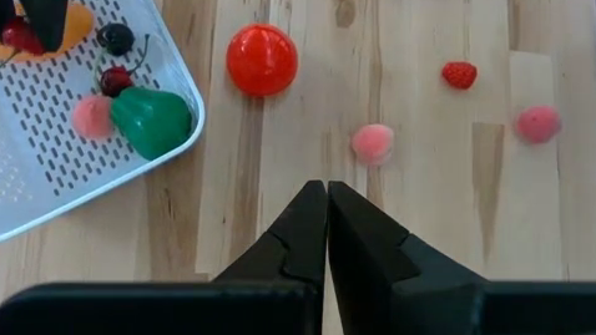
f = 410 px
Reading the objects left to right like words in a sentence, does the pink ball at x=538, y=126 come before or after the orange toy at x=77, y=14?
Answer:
After
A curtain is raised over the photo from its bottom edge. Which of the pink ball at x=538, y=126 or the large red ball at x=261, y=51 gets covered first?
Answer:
The pink ball
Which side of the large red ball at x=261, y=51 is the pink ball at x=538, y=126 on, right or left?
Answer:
Right
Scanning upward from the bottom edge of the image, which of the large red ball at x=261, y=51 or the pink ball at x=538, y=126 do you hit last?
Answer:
The large red ball
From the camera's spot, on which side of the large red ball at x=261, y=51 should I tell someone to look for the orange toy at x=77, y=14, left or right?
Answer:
Left
